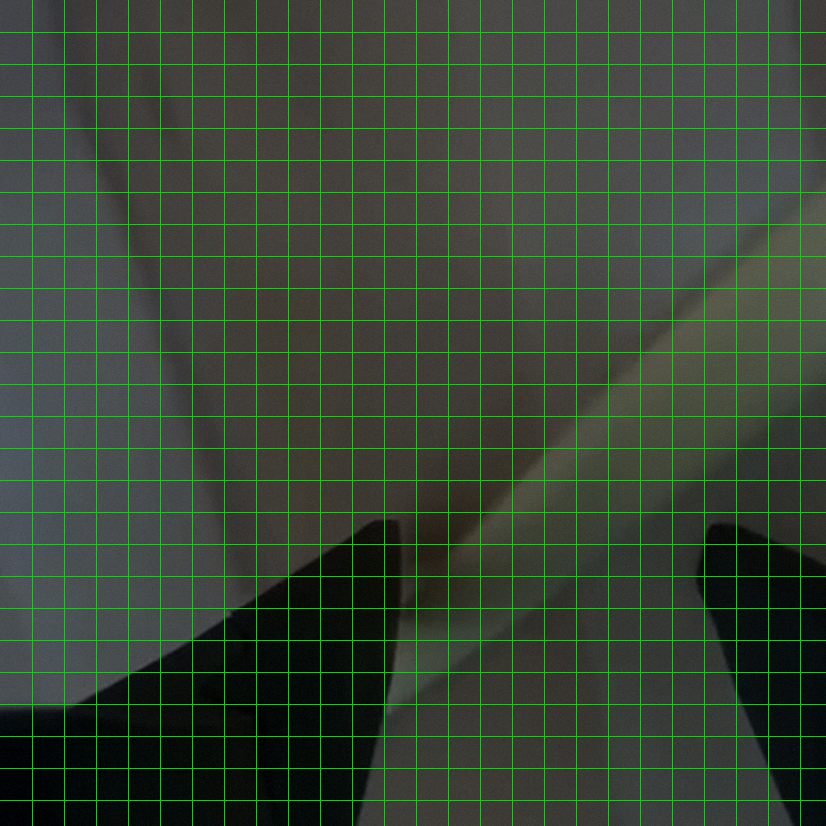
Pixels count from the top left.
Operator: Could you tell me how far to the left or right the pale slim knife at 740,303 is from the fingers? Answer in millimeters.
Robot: right: 21
